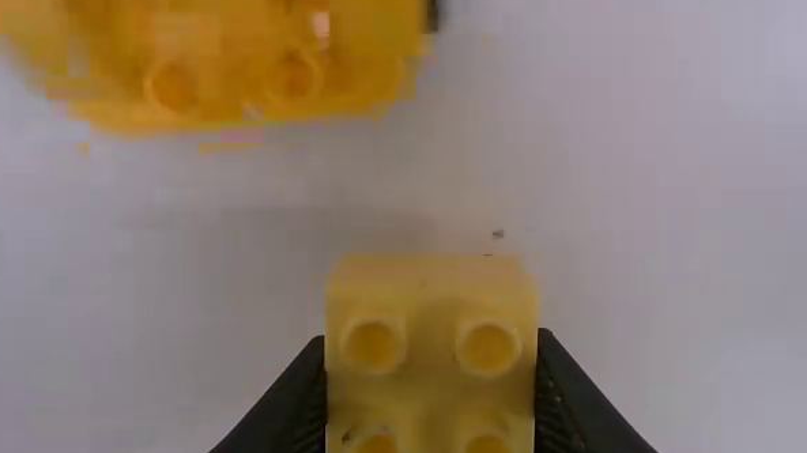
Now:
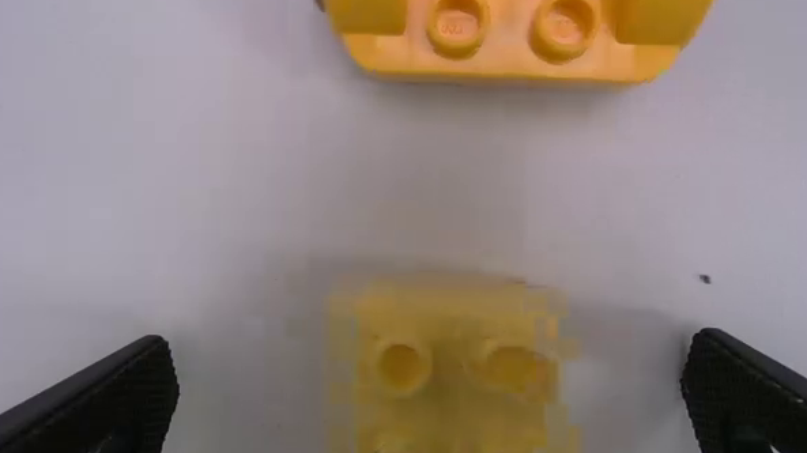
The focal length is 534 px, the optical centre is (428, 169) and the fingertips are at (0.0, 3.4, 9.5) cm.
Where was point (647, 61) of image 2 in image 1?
[380, 88]
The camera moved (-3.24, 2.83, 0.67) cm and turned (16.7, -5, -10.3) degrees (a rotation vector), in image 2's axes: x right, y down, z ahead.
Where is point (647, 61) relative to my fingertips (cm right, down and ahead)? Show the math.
Same point in image 1: (380, 88)
Lens distortion: small
With the camera's turn undone = (380, 88) rotated by (-16.7, 5, 10.3) degrees = (428, 241)
Parallax in x = 428 - 647 = -219 px
Pixels from centre = 428 - 428 = 0 px
Depth = (focal length * move right - pixels from centre * move ahead) / parallax = (534 * (-3.24) - 0 * 0.67) / (-219) = (-1730.16 - 0) / (-219) = -1730.16 / (-219) = 7.9 cm
Right of the camera = (x - centre x) * depth / focal length = (647 - 428) * 7.9 / 534 = 3.2 cm
Down from the camera = (y - centre y) * depth / focal length = (61 - 169) * 7.9 / 534 = -1.6 cm
Offset = (right, down, depth) - fingertips = (3.2, -1.6, 7.9) - (0.0, 3.4, 9.5) = (3.2, -5.0, -1.6) cm
Between the fingers? no
